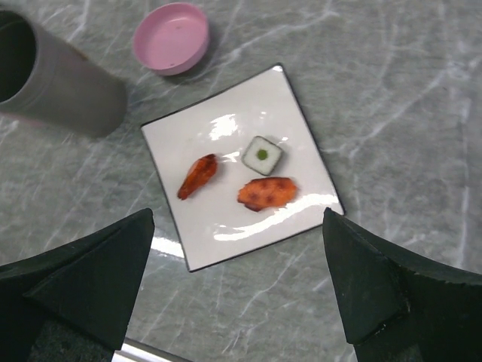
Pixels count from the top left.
Prompt: Measure the width of the white plate from the image.
Response: About 0.210 meters across.

Prompt: Tell me which of the white plate and the grey cup sits nearer to the lens.
Response: The grey cup, by the look of it.

